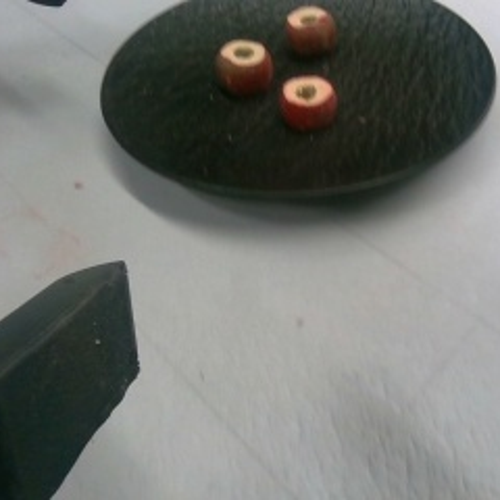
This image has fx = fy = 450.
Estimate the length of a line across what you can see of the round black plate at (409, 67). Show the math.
True size ≈ 19.4 cm
Edge pixels: (103, 98), (490, 98)
Size in the image = 490 - 103 = 387 px
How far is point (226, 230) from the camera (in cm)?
20.6
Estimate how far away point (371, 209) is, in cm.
21.0
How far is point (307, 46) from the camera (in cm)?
26.7
